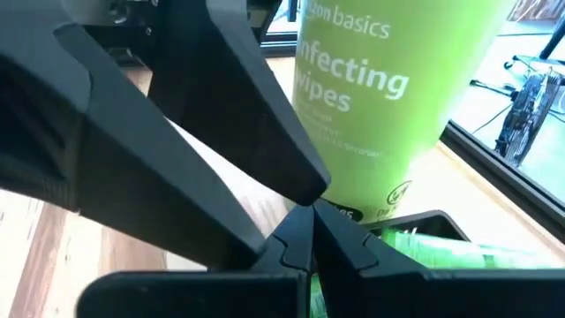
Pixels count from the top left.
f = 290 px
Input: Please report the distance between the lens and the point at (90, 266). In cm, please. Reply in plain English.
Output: Roughly 19.4 cm.
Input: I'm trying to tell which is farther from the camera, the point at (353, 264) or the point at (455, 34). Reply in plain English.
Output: The point at (455, 34) is the farther one.
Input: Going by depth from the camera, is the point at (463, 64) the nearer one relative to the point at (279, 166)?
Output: no
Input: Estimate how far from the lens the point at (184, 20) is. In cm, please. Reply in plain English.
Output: Depth: 8.0 cm.
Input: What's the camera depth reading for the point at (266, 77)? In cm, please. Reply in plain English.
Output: 7.6 cm.
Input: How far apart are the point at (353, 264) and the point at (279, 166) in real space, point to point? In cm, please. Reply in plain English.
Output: Straight line: 3.0 cm.
